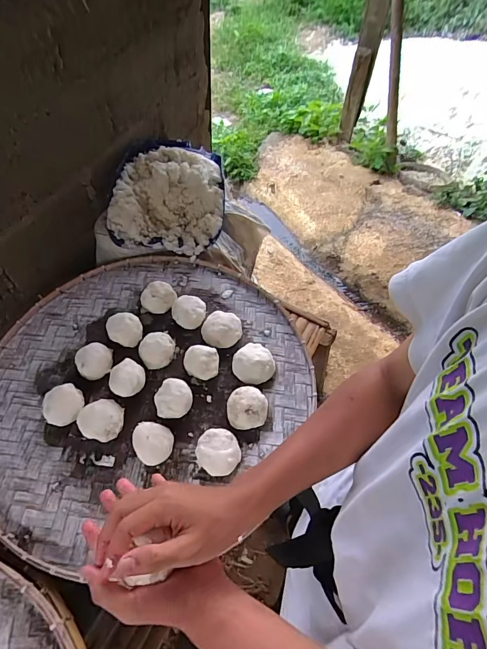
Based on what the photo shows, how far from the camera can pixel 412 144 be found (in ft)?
7.75

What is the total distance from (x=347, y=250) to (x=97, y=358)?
1.41 meters

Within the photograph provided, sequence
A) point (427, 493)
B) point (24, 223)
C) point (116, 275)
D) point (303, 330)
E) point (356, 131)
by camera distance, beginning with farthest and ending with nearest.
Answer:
point (356, 131) > point (303, 330) > point (116, 275) > point (24, 223) > point (427, 493)

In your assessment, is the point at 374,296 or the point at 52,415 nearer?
the point at 52,415

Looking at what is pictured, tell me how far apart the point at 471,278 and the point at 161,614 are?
1.315ft

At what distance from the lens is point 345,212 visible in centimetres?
196.9

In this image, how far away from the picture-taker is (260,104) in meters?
2.44

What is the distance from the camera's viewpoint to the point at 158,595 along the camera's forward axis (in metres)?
0.36

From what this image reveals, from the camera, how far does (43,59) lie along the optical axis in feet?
2.34

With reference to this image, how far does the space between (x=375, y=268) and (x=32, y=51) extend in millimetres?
1511

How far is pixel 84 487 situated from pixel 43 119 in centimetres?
75.0

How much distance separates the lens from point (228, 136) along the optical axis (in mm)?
2171

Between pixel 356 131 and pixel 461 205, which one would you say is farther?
pixel 356 131

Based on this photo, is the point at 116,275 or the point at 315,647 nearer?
the point at 315,647

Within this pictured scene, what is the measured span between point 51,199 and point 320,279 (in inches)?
49.33

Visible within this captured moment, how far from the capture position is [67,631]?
58.3cm

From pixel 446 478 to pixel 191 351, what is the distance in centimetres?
58.8

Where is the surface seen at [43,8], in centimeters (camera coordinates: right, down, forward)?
(-33.3, -52.6, 62.9)

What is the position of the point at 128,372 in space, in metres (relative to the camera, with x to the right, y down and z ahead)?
(-0.232, 0.097, 0.764)

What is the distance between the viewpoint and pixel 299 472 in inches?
16.49

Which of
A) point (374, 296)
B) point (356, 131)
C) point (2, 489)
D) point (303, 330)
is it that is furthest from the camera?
point (356, 131)

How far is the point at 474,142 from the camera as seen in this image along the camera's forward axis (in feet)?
7.33

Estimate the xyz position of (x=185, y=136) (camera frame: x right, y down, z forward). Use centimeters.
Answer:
(-20.6, -67.2, 134.9)
